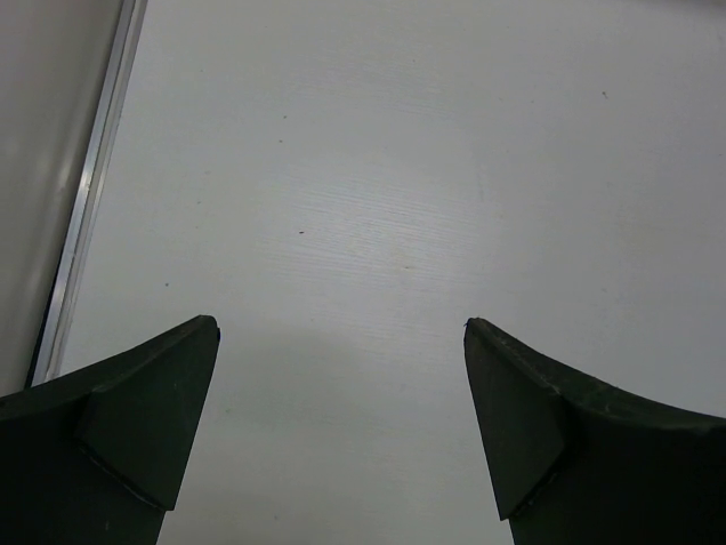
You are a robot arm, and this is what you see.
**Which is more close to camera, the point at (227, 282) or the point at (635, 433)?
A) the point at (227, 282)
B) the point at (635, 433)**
B) the point at (635, 433)

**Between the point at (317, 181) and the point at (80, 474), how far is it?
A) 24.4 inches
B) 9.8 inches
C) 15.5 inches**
C) 15.5 inches

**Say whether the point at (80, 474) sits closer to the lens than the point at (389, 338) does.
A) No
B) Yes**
B) Yes

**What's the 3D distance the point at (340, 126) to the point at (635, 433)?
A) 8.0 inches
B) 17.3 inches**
B) 17.3 inches

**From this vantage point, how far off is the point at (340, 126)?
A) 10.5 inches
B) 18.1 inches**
B) 18.1 inches

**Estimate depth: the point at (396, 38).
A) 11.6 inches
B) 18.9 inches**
B) 18.9 inches

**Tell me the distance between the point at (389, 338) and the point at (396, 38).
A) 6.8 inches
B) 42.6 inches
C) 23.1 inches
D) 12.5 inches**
D) 12.5 inches

